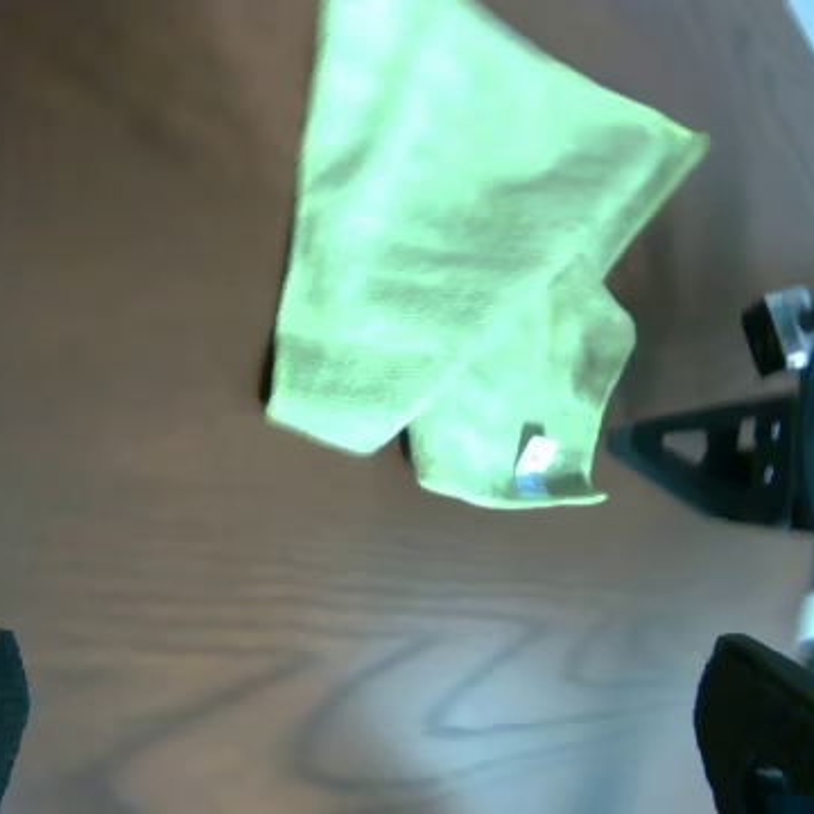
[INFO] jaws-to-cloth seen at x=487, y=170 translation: 6.6cm to the right, 1.8cm up and 30.9cm forward.
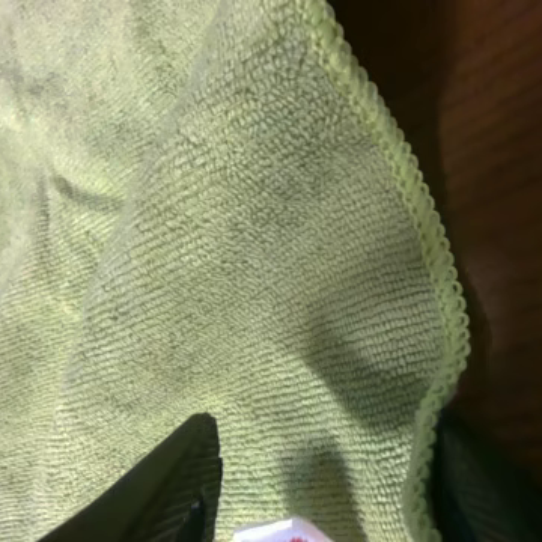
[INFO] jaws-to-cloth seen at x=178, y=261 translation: 3.5cm to the left, 2.3cm up and 3.9cm forward.
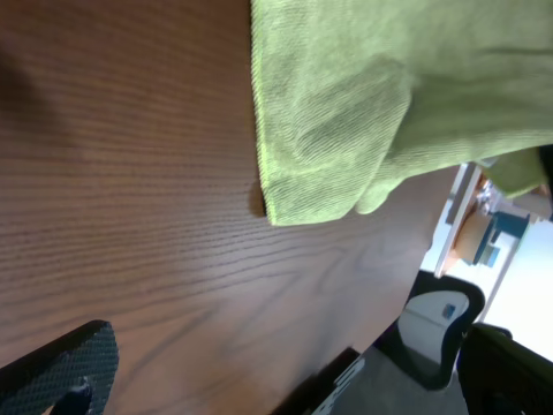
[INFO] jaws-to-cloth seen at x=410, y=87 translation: 10.3cm to the right, 2.7cm up and 24.5cm forward.
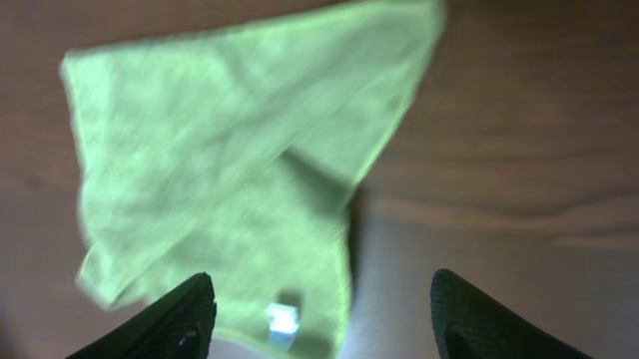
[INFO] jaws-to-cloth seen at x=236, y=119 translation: 5.9cm to the left, 1.2cm up and 15.9cm forward.
